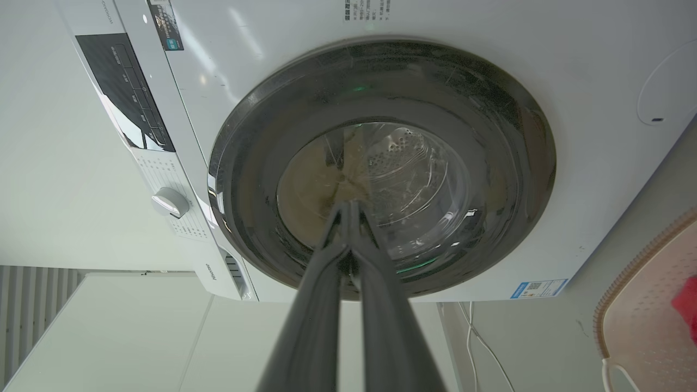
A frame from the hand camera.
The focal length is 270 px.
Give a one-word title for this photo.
Laundry

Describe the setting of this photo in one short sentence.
It is an indoor laundry area with pale walls.

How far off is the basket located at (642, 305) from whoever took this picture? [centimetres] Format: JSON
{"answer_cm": 38.2}

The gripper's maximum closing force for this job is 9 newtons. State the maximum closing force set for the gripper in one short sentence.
The maximum closing force is 9 newtons.

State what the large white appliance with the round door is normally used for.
Washing clothes

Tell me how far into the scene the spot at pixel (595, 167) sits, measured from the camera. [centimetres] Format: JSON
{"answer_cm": 41.8}

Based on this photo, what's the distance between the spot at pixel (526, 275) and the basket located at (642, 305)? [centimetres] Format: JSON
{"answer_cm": 19.9}

